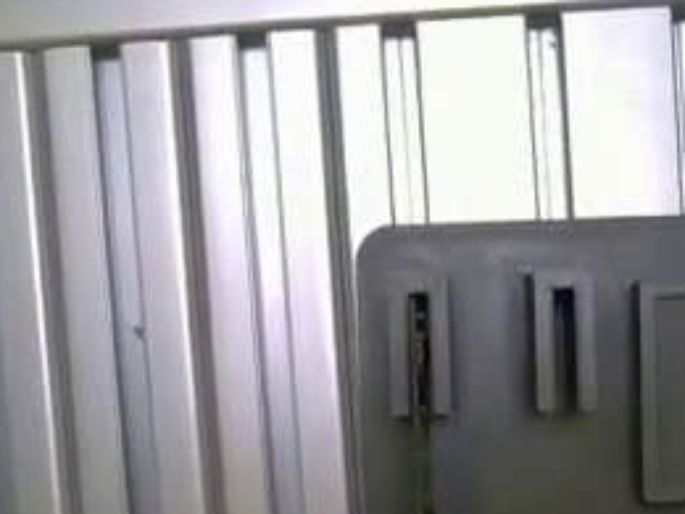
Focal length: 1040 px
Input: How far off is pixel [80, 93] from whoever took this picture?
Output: 30.0cm.
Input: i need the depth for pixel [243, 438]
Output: 28.8cm.
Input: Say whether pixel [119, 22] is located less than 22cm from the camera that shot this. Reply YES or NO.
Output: NO.
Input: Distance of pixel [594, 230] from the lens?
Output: 27.7cm.
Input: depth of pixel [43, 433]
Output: 29.2cm.
